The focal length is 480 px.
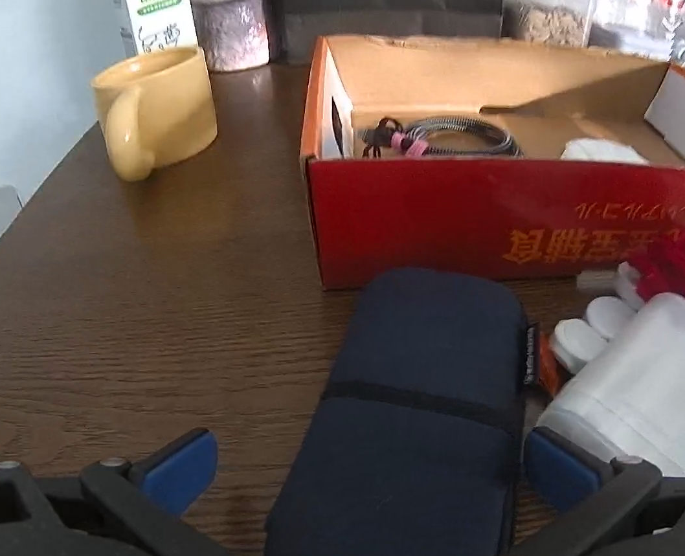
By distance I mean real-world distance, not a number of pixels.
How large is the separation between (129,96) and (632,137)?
408 mm

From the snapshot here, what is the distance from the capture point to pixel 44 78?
622 millimetres

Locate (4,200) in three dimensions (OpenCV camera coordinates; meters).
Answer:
(-0.653, -0.160, 0.760)

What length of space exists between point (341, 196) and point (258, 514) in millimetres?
126

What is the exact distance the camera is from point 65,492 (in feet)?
0.263

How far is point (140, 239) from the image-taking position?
28.7cm

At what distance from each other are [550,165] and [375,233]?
0.264ft

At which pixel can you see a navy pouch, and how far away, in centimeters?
(414, 399), 15.0 centimeters

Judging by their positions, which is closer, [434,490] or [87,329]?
[434,490]

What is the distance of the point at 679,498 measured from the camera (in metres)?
0.071

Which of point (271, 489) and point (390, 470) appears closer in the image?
point (390, 470)

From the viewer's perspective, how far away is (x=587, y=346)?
182 millimetres

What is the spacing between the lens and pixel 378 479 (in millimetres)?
133

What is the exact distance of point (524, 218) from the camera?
20.2cm

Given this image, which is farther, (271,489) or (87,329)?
(87,329)

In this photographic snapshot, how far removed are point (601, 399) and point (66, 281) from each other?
28.4 centimetres

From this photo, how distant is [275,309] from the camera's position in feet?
0.753

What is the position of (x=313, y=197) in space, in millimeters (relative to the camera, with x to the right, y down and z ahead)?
(-12, -33, 197)
